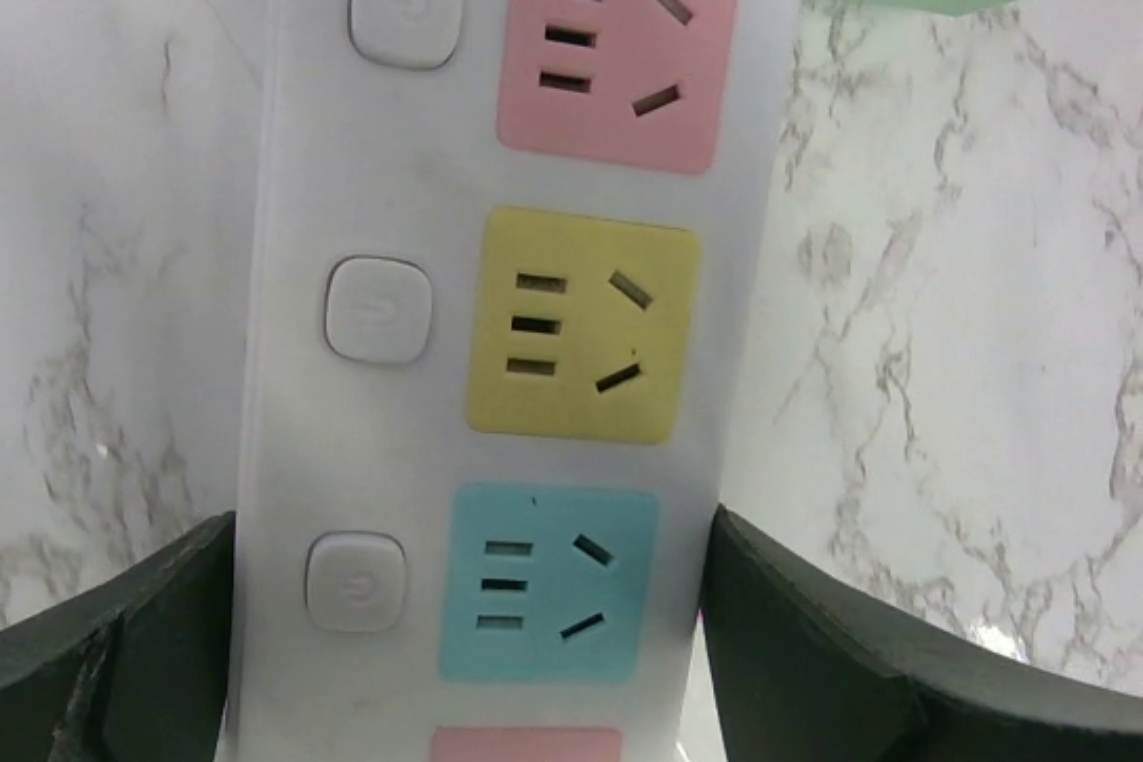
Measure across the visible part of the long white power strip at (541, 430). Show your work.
Real size ≈ 7.3 cm
Edge pixels: (245, 411), (722, 442)
Size in pixels = √((722 - 245)² + (442 - 411)²) = 478 px
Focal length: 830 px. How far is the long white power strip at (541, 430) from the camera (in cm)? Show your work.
Distance = focal length × real size / size in pixels = 830 × 7.3 / 478 = 12.7 cm
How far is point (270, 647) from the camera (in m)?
0.125
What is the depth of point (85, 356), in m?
0.142
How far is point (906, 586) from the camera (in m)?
0.190
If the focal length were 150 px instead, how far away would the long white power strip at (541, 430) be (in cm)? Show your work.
Distance = focal length × real size / size in pixels = 150 × 7.3 / 478 = 2.3 cm
